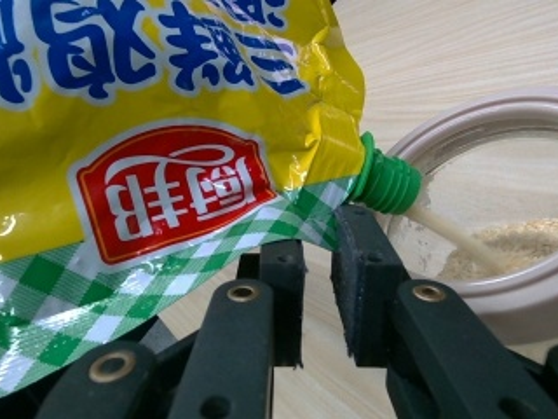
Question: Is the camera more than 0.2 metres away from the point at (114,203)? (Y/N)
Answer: N

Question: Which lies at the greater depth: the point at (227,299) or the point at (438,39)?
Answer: The point at (438,39)

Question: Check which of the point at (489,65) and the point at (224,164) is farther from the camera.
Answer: The point at (489,65)

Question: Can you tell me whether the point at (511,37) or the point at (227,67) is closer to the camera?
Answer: The point at (227,67)

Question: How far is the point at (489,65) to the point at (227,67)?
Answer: 0.262 metres

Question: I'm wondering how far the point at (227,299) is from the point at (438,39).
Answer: 0.361 metres

